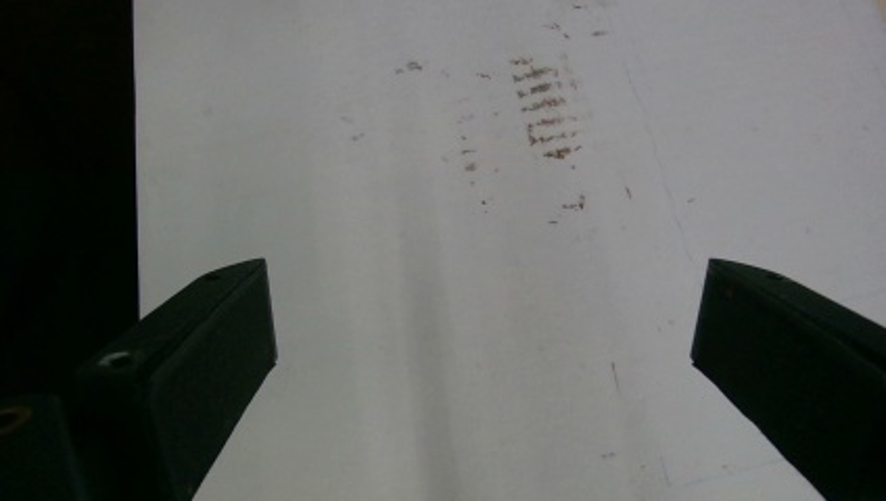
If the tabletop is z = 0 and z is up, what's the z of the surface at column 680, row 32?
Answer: Its height is 0.0 cm.
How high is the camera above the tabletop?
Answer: The camera is at 24.4 cm.
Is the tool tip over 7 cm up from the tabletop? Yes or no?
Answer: Yes
